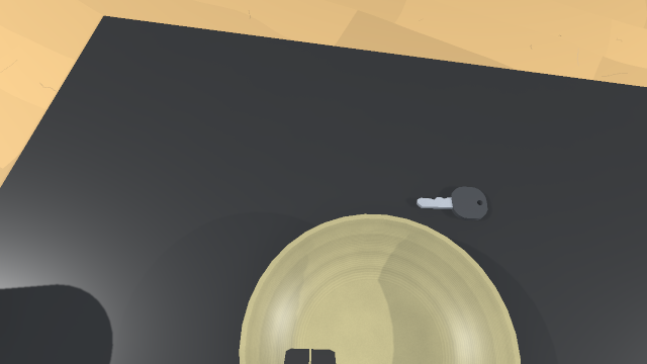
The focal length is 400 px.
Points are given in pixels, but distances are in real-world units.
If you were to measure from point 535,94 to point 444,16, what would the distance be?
11.3 centimetres

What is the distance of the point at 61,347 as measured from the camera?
9.45 inches

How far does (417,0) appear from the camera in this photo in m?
0.392

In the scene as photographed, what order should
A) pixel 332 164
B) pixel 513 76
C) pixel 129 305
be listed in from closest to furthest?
1. pixel 129 305
2. pixel 332 164
3. pixel 513 76

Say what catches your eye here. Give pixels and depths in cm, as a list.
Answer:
- bowl [377,298]: 25.3 cm
- key [460,203]: 28.6 cm

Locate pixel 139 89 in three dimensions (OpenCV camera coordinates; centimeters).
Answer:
(-15.1, -7.6, 33.2)

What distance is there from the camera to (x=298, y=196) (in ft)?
0.950

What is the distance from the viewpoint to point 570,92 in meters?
0.341

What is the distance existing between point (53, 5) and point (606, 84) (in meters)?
0.501

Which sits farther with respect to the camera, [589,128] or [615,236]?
[589,128]

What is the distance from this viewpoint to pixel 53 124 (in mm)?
314

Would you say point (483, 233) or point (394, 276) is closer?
point (394, 276)

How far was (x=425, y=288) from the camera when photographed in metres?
0.253

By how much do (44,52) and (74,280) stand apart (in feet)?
0.702

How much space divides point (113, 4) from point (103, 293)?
0.274m

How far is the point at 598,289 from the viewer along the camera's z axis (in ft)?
0.863

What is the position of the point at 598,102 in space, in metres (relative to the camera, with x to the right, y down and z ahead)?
(0.229, -0.066, 0.336)

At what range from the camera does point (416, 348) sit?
0.788ft
